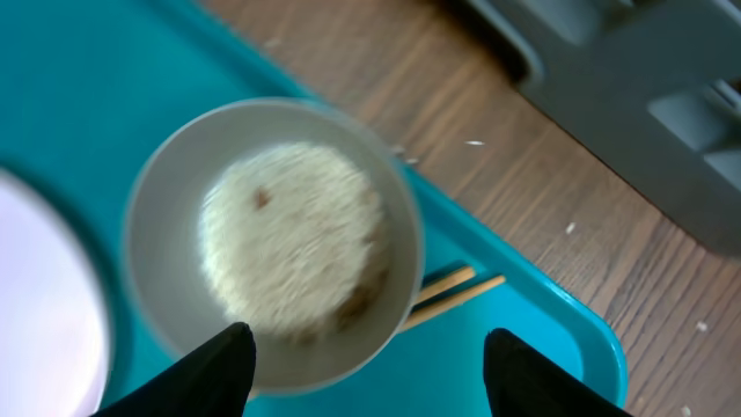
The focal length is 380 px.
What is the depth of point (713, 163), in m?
0.147
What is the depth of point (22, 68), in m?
0.186
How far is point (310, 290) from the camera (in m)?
0.183
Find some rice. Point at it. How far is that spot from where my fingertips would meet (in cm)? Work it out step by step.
Where the fingertips would meet: at (368, 342), depth ≈ 9.5 cm
Rice: at (294, 236), depth ≈ 18.4 cm
Ahead = object depth − fingertip depth = 18.4 − 9.5 = 8.9 cm
Right of the fingertips ≈ -3.7 cm
Down from the fingertips ≈ -2.0 cm
Straight-line distance = √(ahead² + right² + down²) = √(8.9² + (-3.7)² + (-2.0)²) = 9.8 cm
